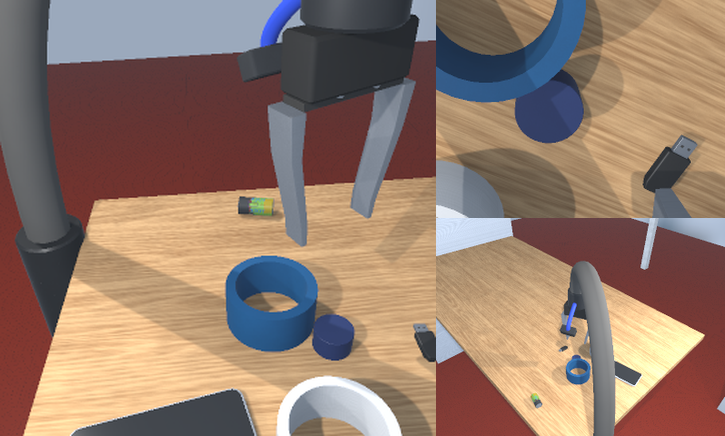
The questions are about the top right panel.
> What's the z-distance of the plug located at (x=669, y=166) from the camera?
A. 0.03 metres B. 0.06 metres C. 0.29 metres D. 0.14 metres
C
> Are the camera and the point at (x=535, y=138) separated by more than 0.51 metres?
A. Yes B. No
B
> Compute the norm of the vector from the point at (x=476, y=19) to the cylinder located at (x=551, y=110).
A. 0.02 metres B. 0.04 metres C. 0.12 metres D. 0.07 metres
D
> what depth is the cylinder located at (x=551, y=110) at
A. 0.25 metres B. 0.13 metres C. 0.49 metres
A
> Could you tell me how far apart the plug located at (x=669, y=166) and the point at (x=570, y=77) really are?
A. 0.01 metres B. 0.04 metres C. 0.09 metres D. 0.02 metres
C
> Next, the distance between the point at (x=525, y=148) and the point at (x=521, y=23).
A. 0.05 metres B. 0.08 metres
B
